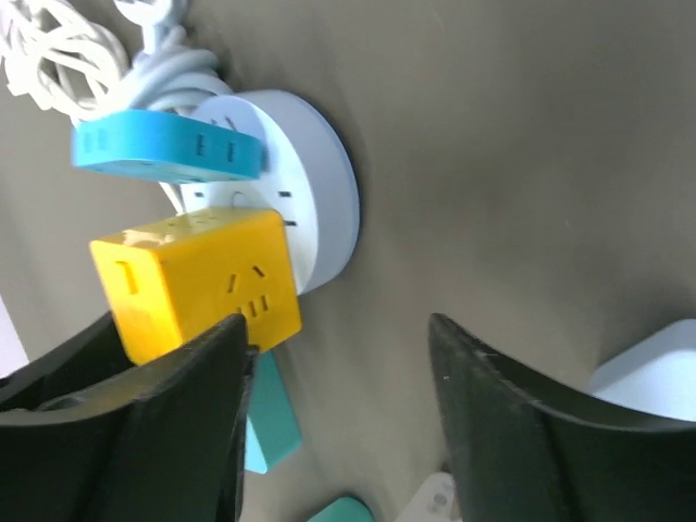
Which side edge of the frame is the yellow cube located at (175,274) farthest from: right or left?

right

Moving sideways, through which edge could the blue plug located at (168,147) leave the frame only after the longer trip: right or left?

right

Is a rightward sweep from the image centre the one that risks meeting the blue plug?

no

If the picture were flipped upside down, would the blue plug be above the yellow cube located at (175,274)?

no

